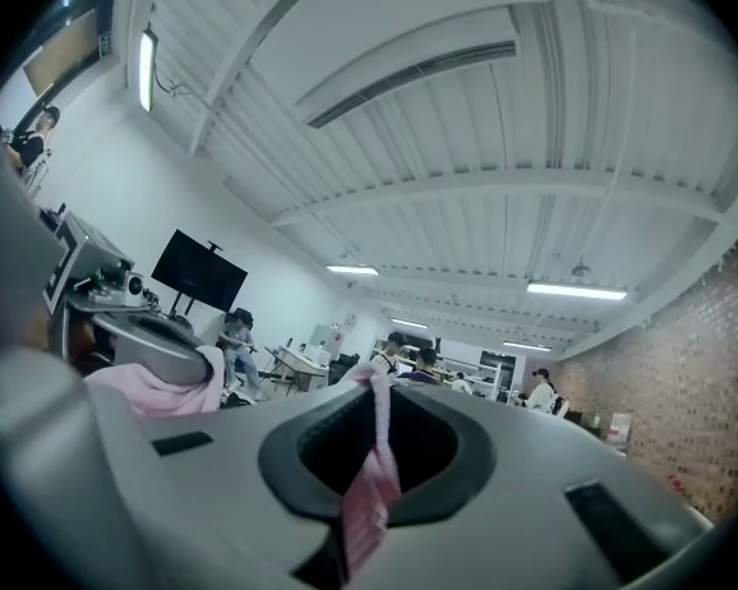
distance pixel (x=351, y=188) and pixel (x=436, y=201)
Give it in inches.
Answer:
37.6
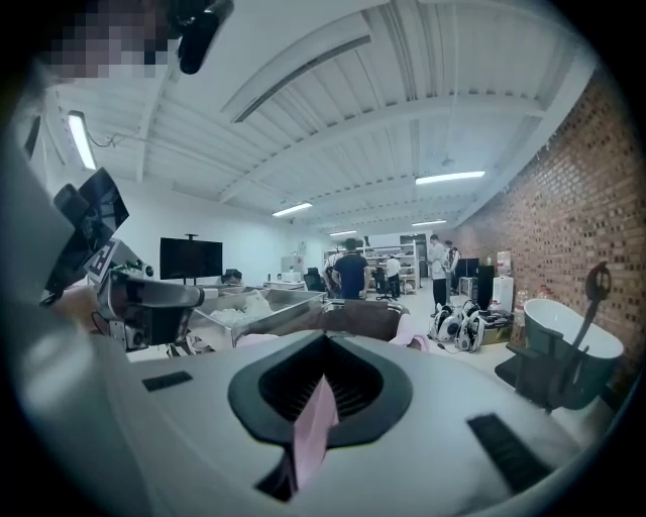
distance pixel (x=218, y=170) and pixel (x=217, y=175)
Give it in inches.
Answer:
7.3
